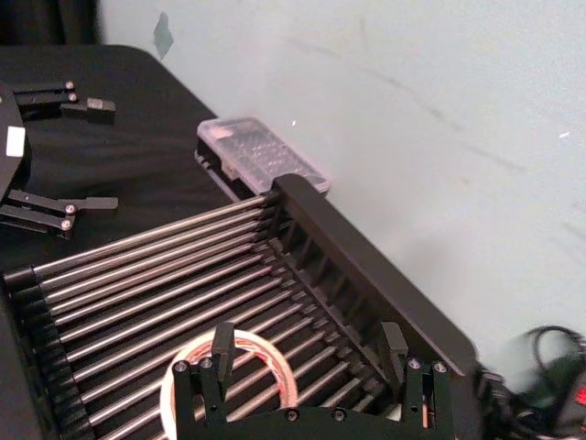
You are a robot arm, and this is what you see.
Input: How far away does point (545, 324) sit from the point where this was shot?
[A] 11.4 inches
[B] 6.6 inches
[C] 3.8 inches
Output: A
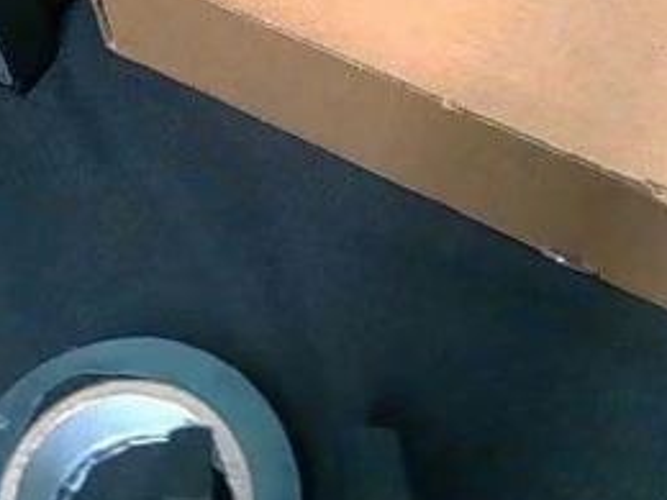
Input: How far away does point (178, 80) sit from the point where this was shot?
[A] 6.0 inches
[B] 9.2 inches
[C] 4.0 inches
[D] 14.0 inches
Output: B
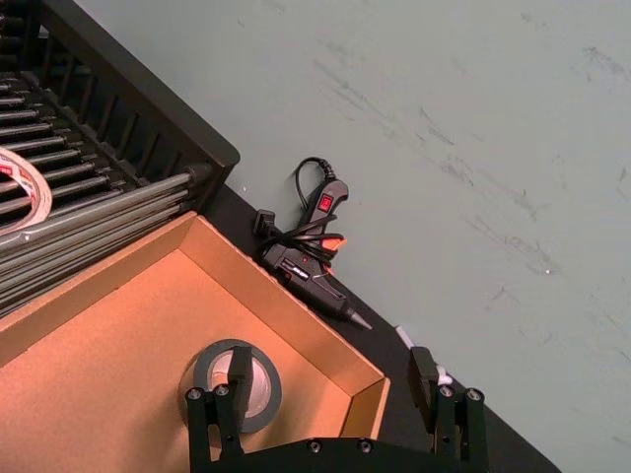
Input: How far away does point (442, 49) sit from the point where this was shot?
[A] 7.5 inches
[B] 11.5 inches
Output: B
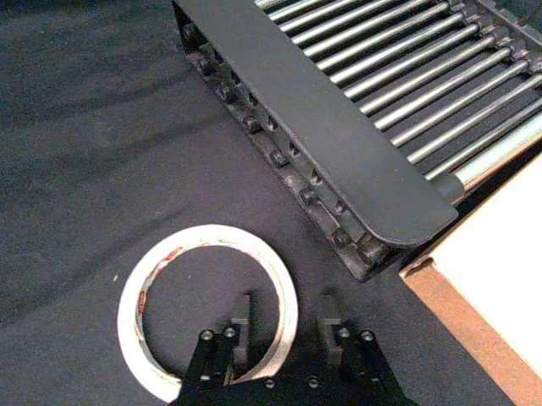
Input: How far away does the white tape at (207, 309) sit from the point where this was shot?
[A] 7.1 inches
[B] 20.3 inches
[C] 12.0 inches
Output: A
